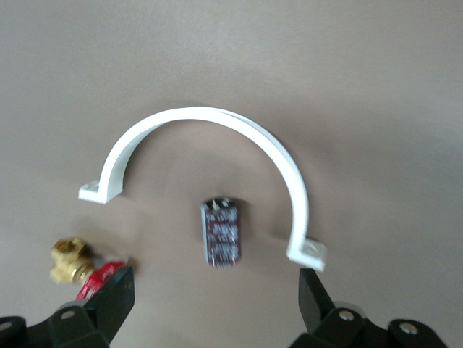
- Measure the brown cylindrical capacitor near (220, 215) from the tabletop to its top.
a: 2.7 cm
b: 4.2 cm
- a: 2.7 cm
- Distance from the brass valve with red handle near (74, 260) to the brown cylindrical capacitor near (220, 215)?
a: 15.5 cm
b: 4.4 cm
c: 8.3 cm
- a: 15.5 cm
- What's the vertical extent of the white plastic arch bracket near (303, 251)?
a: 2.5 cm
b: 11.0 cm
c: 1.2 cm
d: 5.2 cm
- a: 2.5 cm
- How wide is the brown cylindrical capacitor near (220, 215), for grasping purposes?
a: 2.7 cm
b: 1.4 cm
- a: 2.7 cm
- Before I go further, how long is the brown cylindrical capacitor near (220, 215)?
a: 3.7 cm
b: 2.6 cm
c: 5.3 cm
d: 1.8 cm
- c: 5.3 cm
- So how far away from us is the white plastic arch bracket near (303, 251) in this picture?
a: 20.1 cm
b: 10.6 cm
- a: 20.1 cm
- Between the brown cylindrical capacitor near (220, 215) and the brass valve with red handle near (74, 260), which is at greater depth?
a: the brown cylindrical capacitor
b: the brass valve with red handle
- b: the brass valve with red handle
